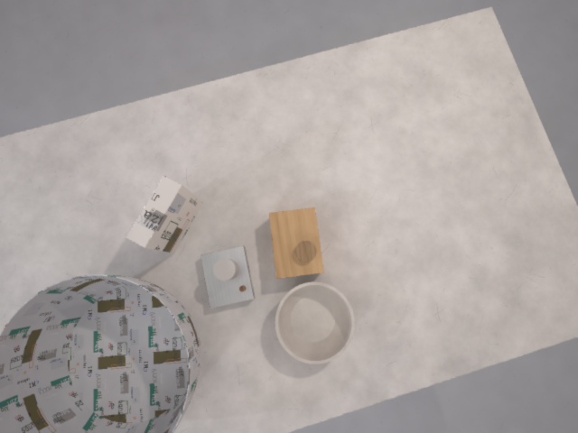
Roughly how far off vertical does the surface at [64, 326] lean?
About 16°

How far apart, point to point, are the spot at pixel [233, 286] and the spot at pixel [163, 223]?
About 5 inches

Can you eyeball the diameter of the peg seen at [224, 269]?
About 1 inch

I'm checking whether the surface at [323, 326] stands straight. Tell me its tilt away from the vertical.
About 90°

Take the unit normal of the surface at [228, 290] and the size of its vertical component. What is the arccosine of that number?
About 0°

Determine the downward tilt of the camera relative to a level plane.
About 81°

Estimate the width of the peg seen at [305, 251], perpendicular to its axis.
About 1 inch

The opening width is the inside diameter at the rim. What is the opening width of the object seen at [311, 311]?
About 4 inches

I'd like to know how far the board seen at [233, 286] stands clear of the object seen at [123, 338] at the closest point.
About 1 inch

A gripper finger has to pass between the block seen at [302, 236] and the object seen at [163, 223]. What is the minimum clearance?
About 4 inches

